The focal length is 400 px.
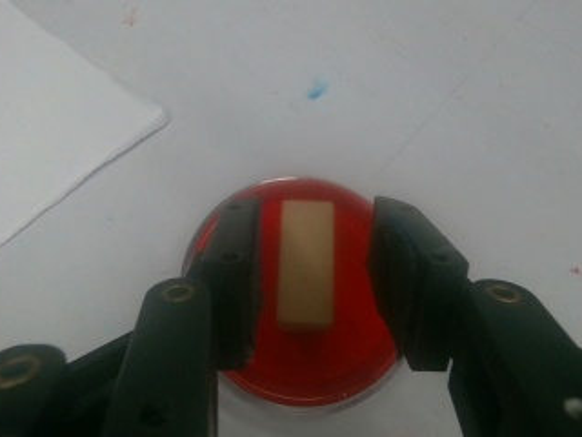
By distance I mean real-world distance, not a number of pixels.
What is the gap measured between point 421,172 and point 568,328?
0.081 meters

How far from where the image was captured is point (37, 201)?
14.7 cm

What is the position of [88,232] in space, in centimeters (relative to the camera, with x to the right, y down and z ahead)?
(-7.5, 0.5, 14.5)

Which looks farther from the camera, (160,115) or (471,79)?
(471,79)

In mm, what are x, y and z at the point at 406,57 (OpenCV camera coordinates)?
(56, -79, 194)

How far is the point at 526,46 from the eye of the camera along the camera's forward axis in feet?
0.673

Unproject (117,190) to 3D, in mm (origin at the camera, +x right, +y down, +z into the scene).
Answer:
(-67, -11, 152)

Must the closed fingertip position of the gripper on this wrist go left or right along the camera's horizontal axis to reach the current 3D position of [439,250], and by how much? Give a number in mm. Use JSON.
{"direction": "right", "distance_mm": 22}

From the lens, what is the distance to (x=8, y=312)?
131mm

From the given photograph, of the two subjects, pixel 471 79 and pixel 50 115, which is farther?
pixel 471 79

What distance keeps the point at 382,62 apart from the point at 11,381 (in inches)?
7.38

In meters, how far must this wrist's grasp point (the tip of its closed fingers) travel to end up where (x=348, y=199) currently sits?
0.036

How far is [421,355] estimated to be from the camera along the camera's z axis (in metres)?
0.076

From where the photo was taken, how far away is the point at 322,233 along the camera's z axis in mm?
93

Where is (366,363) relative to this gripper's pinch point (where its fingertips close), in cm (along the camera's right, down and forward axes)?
(1.6, 3.8, 1.0)

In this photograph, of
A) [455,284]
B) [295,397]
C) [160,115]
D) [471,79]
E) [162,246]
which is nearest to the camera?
[455,284]

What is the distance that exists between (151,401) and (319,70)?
0.167m

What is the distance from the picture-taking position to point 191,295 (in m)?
0.068

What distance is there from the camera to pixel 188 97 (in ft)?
0.565

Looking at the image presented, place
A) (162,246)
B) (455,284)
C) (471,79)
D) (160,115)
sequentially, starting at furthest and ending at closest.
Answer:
(471,79) → (160,115) → (162,246) → (455,284)

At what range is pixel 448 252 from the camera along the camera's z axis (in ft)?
0.252

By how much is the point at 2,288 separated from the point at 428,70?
7.89 inches

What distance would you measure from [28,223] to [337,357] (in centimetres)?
12.1

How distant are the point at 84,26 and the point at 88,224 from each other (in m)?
0.101

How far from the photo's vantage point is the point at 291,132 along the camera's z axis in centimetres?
17.0

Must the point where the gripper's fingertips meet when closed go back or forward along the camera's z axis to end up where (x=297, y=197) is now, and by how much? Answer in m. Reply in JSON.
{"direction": "forward", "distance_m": 0.030}
